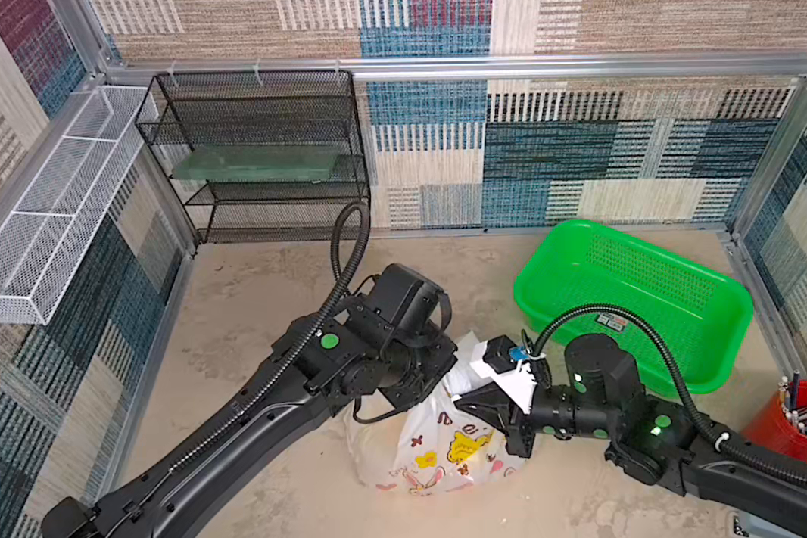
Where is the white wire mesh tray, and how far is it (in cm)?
(23, 277), 71.4 cm
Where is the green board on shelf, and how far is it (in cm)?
(231, 163), 100.1 cm
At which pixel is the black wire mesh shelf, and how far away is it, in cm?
(258, 154), 109.1 cm
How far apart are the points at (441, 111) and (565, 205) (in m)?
0.35
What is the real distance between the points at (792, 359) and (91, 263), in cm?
125.2
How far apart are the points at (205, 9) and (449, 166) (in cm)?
49.9
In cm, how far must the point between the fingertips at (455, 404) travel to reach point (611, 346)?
22.3
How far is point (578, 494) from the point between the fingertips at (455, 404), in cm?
29.6
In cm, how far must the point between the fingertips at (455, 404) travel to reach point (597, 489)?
31.8
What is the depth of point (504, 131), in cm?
109.2
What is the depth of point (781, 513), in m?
0.50
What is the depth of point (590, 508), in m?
0.87
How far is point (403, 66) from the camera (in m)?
0.98
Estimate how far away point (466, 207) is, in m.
1.23
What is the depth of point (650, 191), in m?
1.21
